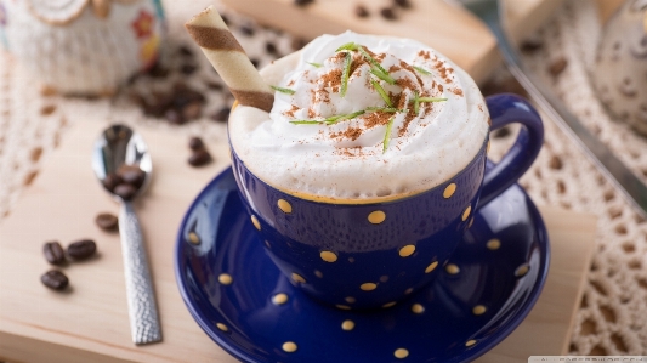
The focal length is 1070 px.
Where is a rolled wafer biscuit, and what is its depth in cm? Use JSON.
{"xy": [230, 60], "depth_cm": 40.6}
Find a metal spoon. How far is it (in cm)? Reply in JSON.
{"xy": [129, 227], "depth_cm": 49.0}
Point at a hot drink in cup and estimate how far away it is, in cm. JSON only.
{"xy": [370, 164], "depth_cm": 37.5}
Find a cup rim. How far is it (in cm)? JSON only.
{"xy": [351, 199], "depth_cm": 37.6}
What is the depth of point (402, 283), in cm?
41.8
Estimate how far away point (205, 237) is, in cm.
46.3
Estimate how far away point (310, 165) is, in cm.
37.7
